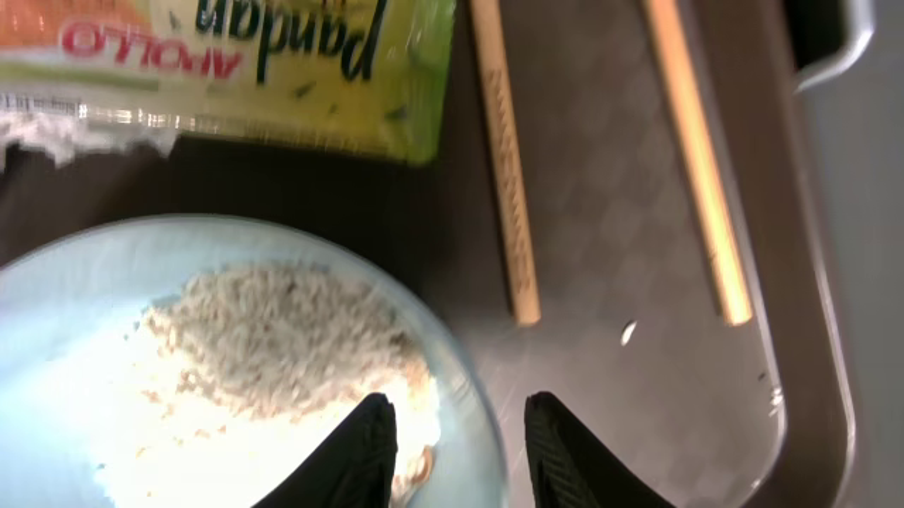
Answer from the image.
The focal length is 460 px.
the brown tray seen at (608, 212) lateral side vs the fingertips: right
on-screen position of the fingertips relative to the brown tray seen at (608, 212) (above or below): below
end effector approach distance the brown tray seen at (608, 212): 6 cm
